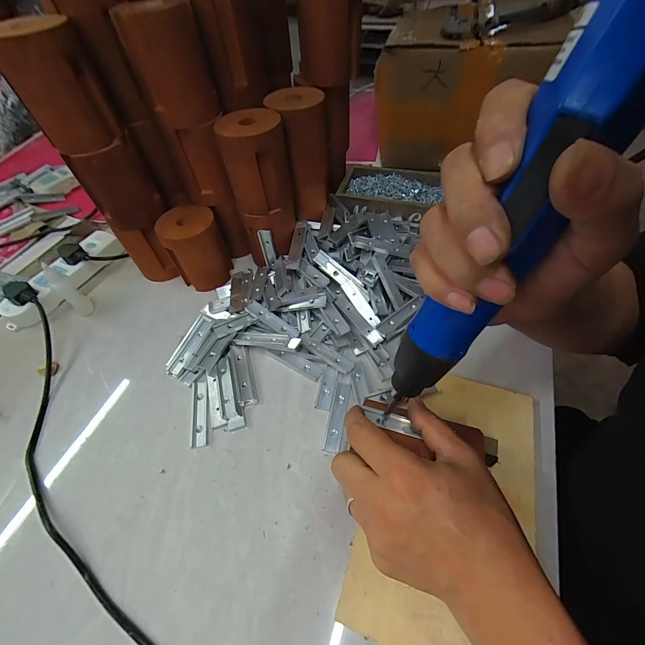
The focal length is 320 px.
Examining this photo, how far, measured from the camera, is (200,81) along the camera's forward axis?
36.6 centimetres

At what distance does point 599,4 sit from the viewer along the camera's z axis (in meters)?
0.103

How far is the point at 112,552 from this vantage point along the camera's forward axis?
29.2 centimetres

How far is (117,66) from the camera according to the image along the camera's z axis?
0.365m

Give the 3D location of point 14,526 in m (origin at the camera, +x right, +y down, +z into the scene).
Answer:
(-0.300, 0.199, 0.311)

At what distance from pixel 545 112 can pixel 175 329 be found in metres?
0.454

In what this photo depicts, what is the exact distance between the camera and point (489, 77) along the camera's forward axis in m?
0.519

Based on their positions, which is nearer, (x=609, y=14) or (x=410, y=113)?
(x=609, y=14)

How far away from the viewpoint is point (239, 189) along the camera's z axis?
0.407m

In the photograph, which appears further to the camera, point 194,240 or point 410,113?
point 410,113

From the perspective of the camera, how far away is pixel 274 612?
0.261 metres

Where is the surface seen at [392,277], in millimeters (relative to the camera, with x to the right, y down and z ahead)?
(96, -61, 436)

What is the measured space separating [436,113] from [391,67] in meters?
0.122

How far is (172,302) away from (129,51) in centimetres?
29.7

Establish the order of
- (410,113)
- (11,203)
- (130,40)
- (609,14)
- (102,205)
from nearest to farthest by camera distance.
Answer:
(609,14), (130,40), (102,205), (410,113), (11,203)

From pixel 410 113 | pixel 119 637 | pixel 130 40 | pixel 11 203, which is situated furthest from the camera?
pixel 11 203

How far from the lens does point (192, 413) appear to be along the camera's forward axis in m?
0.370

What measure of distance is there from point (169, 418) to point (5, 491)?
17.3 centimetres

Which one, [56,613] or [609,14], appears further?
[56,613]

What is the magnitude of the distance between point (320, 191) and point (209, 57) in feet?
0.662

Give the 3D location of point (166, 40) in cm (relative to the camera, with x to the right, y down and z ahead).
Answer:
(-15.9, -28.7, 32.4)

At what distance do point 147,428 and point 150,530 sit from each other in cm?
10.5

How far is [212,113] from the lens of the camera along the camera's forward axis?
0.388 meters
